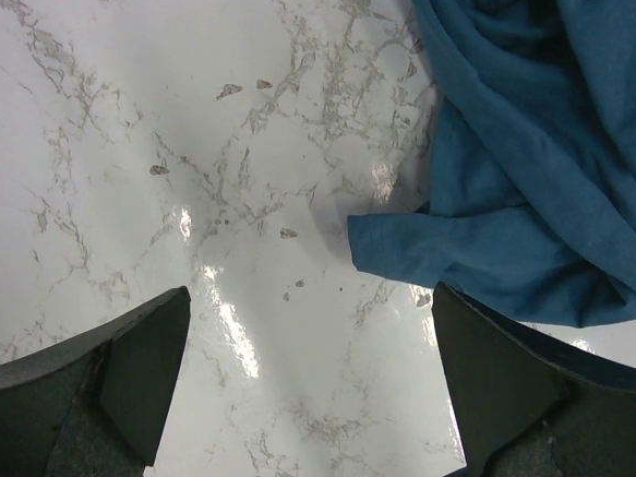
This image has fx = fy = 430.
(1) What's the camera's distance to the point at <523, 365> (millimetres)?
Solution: 85
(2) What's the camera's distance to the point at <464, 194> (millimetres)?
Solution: 258
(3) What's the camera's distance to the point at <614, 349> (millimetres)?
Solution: 326
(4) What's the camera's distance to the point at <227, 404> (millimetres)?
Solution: 281
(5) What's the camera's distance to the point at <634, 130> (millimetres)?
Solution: 203
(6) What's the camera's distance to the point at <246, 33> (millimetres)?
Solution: 246
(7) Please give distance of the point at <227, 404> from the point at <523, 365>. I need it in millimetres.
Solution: 236
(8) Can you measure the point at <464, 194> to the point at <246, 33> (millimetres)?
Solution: 160
